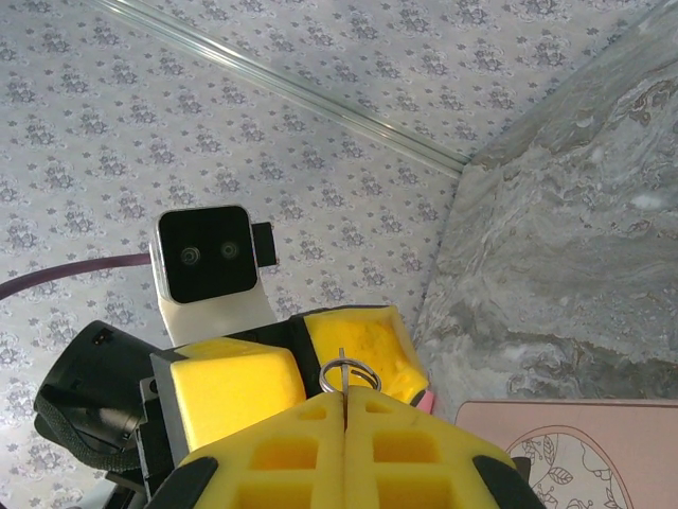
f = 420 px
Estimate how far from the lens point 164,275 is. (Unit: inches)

About 6.2 inches.

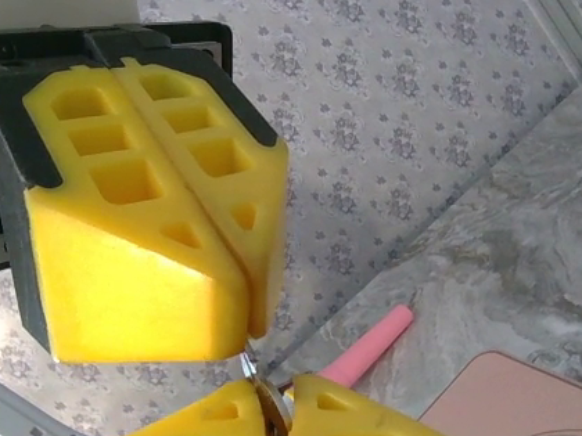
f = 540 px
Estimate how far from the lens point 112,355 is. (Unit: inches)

About 3.3 inches.

